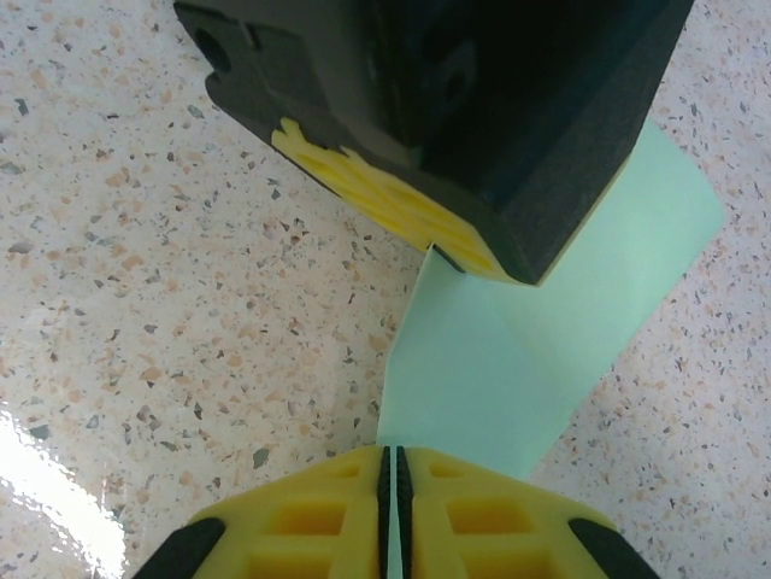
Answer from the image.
Say how far the tool tip is from the paper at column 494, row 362.
A) 2.9 centimetres
B) 5.5 centimetres
B
